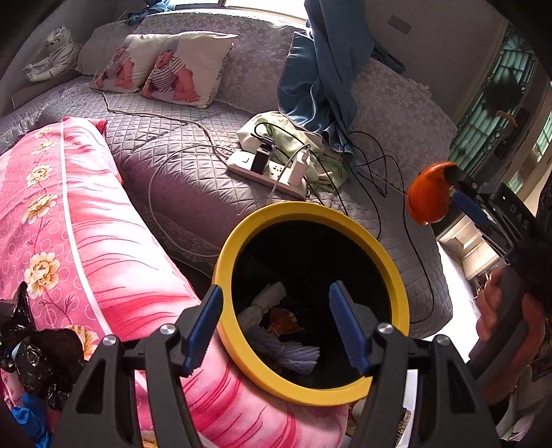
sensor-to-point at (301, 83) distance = 623 millimeters
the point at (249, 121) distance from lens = 596 millimeters
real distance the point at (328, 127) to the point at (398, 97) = 412 millimeters
